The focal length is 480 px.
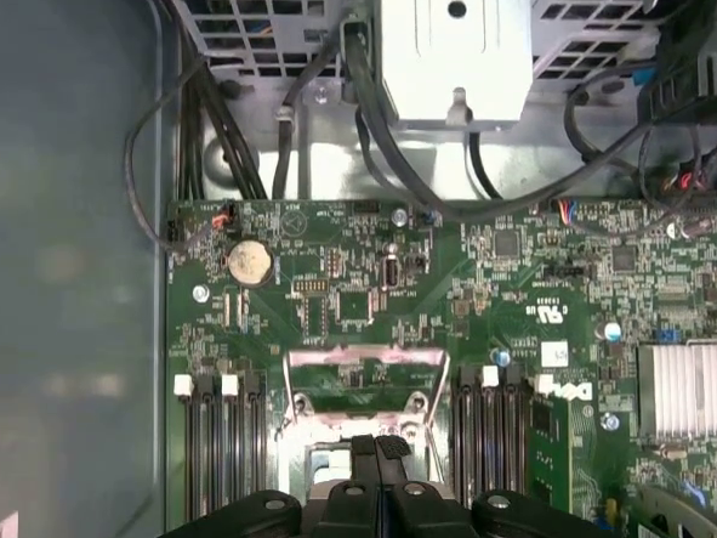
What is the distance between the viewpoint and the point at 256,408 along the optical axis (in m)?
0.221

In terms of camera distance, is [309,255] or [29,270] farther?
[309,255]

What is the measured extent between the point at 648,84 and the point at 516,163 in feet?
0.230

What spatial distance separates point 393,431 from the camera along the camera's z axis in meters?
0.214

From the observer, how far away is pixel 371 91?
160 millimetres

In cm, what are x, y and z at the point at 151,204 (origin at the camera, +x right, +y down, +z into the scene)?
(-9.3, -2.9, 21.3)

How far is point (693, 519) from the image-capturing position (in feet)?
0.585

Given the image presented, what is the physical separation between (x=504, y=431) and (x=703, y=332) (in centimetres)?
11.0

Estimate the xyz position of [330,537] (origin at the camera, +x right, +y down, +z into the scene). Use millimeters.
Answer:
(-5, 52, 92)

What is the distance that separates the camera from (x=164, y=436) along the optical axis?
0.723ft

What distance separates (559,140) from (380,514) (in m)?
0.213

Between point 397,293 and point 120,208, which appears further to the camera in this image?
point 397,293

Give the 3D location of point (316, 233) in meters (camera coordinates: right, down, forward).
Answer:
(-0.020, -0.017, 0.230)

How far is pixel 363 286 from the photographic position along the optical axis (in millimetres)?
229

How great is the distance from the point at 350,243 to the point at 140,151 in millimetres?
100

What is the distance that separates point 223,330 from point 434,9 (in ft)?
0.521

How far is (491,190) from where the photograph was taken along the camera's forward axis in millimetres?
238

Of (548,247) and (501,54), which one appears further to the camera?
(548,247)

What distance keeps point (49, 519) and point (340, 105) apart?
0.683ft

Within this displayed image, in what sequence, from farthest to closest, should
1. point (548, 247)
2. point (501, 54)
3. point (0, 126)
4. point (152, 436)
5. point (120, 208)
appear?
point (548, 247)
point (152, 436)
point (120, 208)
point (501, 54)
point (0, 126)

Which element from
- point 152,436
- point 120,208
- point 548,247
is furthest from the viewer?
point 548,247

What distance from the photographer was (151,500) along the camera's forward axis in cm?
20.7

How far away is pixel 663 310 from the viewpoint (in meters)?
0.237
